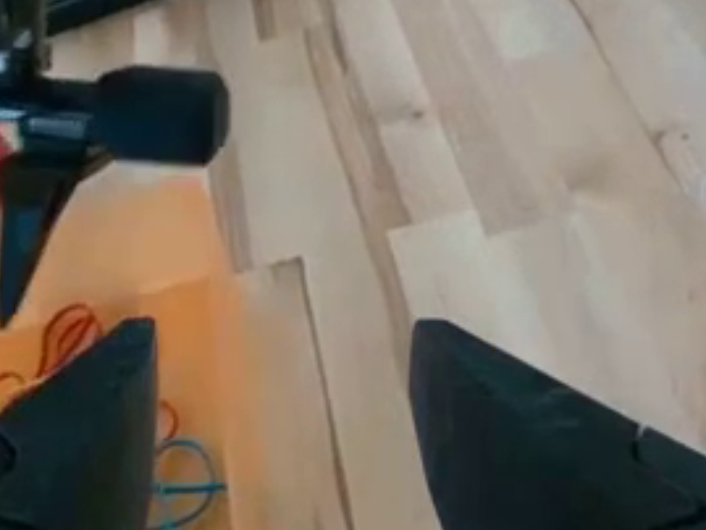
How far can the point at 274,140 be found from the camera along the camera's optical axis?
48.3cm

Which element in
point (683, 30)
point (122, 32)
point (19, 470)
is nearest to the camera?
point (19, 470)

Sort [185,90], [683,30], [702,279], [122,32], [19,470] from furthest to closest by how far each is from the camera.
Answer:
[122,32], [683,30], [702,279], [185,90], [19,470]

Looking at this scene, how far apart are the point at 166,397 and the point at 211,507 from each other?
2.40 inches

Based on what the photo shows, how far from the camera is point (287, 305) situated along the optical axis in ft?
1.35

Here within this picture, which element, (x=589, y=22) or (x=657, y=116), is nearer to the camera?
(x=657, y=116)

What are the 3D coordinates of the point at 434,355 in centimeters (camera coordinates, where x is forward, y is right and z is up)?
(10.0, 0.9, -1.0)

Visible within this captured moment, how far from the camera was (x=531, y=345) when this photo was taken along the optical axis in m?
0.37

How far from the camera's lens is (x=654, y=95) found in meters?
0.44

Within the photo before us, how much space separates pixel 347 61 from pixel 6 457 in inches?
18.35

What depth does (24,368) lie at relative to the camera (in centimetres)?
42.0

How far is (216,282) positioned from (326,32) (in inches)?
8.61

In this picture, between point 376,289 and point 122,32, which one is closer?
point 376,289

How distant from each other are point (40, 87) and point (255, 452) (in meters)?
0.18

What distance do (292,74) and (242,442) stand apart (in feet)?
0.81

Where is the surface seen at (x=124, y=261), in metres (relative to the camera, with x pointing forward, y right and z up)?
(0.419, -0.116, 0.002)

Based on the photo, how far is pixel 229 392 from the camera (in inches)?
14.34

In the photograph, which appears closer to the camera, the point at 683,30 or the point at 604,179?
the point at 604,179

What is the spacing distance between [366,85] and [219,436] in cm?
22.6

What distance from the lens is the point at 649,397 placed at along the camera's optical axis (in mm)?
351

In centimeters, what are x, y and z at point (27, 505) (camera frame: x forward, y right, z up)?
(5.9, -2.3, -1.7)

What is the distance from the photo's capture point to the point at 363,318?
399 millimetres

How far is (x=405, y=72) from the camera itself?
49.4 cm
